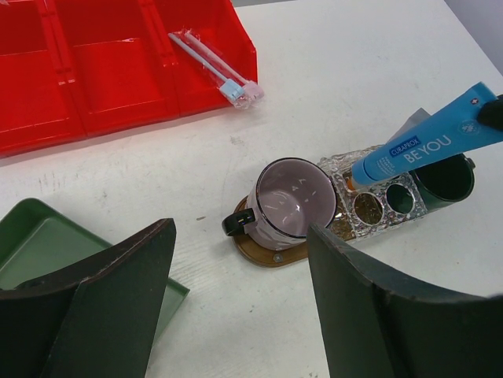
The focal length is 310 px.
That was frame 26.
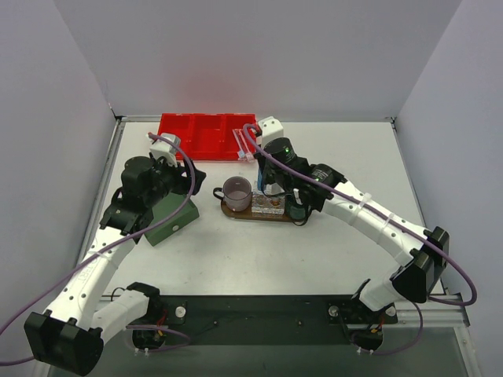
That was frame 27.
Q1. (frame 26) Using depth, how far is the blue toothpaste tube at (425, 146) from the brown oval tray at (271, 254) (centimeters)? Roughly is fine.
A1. 21 centimeters.

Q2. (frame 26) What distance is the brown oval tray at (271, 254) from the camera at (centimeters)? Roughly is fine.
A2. 38 centimeters.

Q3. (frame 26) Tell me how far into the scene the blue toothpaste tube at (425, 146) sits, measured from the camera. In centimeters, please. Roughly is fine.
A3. 25 centimeters.

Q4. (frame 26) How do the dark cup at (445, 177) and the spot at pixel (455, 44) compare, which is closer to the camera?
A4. The dark cup at (445, 177).

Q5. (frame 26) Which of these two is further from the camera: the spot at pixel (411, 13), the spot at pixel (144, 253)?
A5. The spot at pixel (411, 13).

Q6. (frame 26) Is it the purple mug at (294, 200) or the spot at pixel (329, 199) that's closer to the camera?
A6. The spot at pixel (329, 199).

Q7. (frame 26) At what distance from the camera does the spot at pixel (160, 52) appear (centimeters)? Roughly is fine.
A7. 39 centimeters.

